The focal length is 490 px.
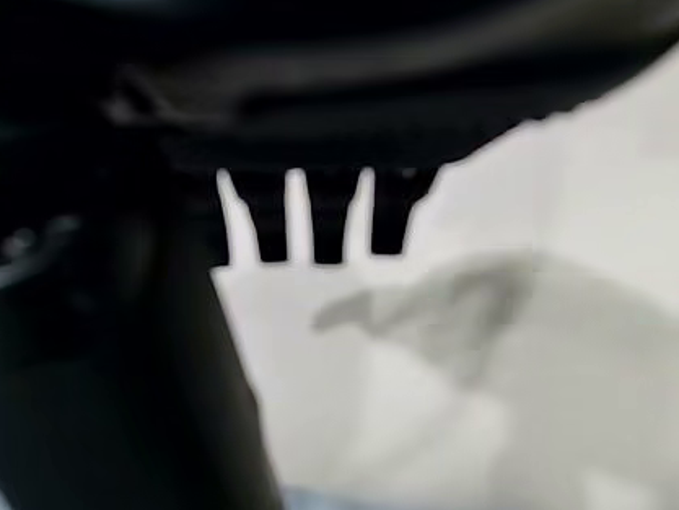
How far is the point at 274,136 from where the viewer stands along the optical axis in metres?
0.06

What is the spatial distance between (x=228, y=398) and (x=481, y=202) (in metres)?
0.18

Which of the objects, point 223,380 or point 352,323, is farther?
point 352,323

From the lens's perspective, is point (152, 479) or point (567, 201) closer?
point (152, 479)

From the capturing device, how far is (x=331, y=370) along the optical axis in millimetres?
244

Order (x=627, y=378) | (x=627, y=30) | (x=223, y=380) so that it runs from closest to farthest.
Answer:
(x=627, y=30)
(x=223, y=380)
(x=627, y=378)

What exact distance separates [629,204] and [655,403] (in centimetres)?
7.8

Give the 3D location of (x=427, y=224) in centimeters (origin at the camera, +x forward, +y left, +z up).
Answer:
(23.7, -4.2, 1.5)

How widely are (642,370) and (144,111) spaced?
203 mm

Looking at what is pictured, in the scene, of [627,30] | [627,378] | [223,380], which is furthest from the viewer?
[627,378]

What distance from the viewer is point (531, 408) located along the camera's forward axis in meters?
0.20

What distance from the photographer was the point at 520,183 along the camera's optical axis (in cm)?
22.3

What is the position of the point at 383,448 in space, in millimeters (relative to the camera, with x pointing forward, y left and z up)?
(231, -20, -92)

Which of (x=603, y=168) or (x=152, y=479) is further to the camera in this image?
(x=603, y=168)

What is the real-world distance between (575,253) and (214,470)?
179 millimetres

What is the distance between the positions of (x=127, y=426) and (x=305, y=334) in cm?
18.6

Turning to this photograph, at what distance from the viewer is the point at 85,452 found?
0.07 m

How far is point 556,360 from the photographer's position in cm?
20.4

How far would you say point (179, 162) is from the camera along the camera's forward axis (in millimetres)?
69

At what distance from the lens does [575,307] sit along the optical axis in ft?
0.67

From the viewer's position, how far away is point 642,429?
0.618 ft

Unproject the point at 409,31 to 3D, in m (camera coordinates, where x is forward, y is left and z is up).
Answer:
(0.051, -0.007, 0.023)

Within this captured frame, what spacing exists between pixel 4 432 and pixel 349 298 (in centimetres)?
19.0
